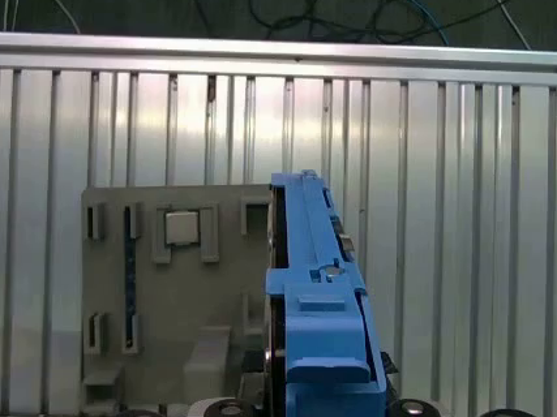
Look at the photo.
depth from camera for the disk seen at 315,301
~12.3 cm.

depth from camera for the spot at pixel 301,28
~136.5 cm.

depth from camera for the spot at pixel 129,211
~50.6 cm.

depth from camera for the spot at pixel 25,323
~53.1 cm.

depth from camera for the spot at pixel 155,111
~52.7 cm.

